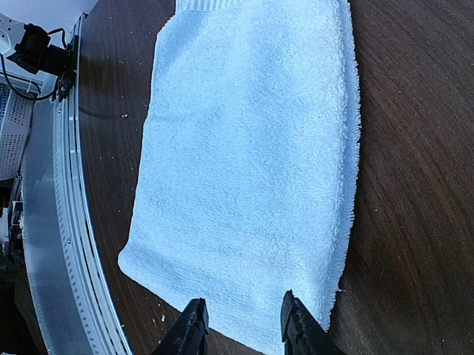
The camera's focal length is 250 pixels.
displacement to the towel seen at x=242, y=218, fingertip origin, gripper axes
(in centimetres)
Left: 0.1 cm / up: 0.2 cm / forward: 6.7 cm.
